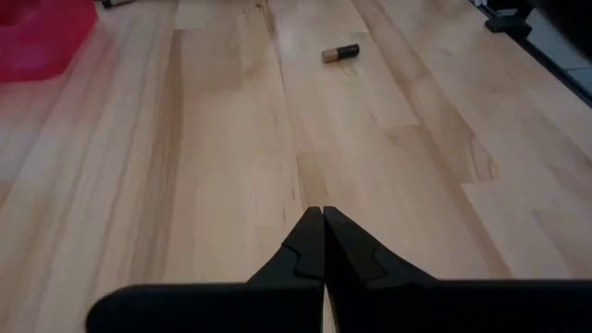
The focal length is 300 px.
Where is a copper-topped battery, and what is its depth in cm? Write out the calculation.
Location: (331, 55)
Edge pixels: (322, 57), (359, 49)
Span in pixels = sqrt((359 - 322)^2 + (57 - 49)^2) = 38 px
True span: about 4.9 cm
Depth = focal length * true span / span in pixels = 300 * 4.9 / 38 = 38.7 cm
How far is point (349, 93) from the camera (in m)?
0.344
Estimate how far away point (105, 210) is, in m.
0.250
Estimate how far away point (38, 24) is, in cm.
33.2
